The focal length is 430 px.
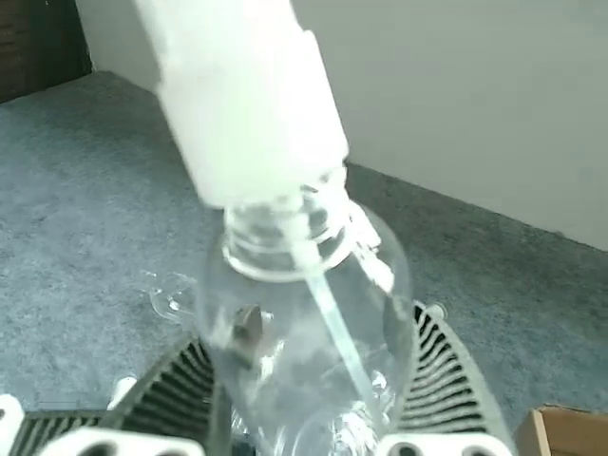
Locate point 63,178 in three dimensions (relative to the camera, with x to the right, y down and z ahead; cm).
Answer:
(-27.5, -5.5, 47.0)

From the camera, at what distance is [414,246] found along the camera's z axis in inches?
16.18

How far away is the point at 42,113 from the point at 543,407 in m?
0.662

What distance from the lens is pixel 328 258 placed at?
91 millimetres

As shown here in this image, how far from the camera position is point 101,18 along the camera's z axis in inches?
25.91

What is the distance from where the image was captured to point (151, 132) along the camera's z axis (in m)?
0.556

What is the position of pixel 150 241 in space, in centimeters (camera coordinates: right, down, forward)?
(-15.3, 1.2, 40.0)

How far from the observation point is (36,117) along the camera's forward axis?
1.886ft

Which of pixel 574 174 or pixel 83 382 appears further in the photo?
pixel 574 174

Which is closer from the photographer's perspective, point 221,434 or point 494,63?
point 221,434

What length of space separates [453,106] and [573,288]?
0.206 meters

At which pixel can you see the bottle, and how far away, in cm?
[304, 332], 9.4 cm

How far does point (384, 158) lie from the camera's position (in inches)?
20.61

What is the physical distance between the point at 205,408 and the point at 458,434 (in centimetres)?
5.1

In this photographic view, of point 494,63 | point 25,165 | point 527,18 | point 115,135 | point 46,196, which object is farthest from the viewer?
point 115,135

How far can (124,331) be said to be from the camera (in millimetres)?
324

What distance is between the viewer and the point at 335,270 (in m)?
0.092

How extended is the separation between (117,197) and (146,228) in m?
0.065
